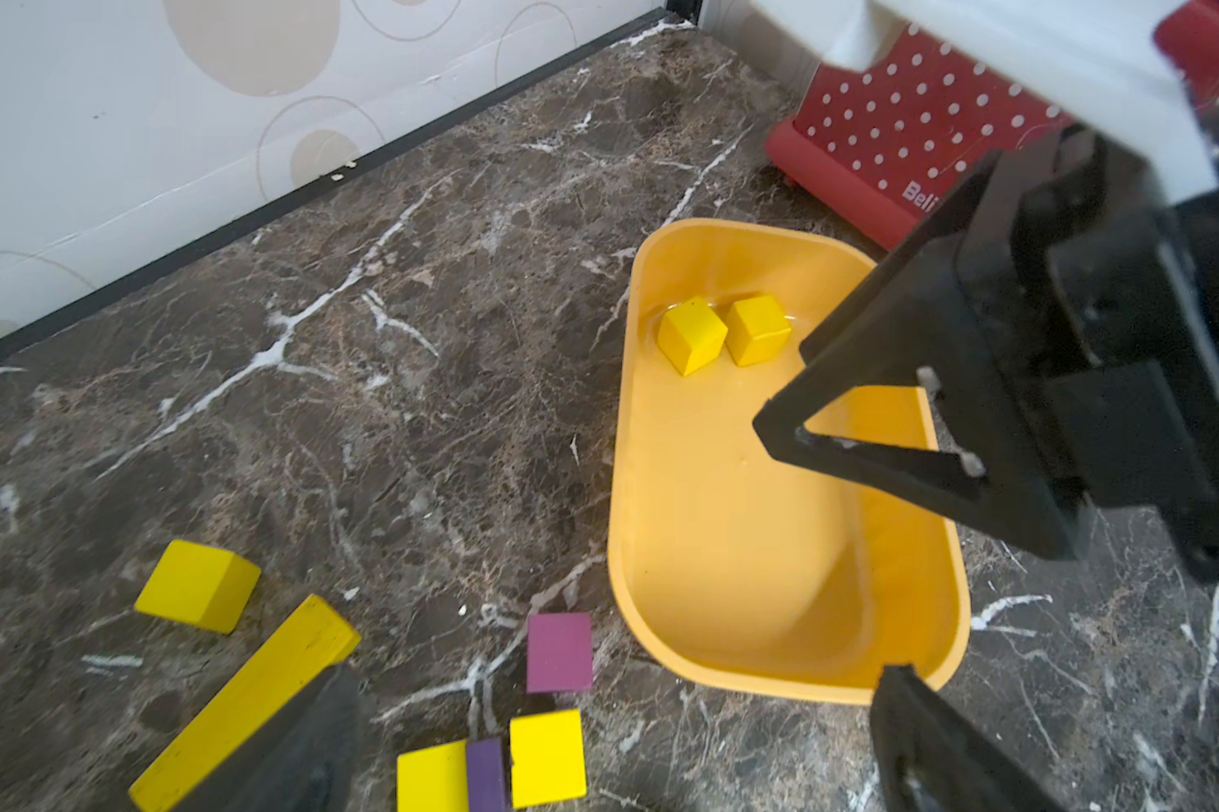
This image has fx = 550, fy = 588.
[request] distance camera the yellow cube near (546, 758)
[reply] Around 23.1 centimetres.
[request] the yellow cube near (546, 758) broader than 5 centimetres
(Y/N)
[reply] N
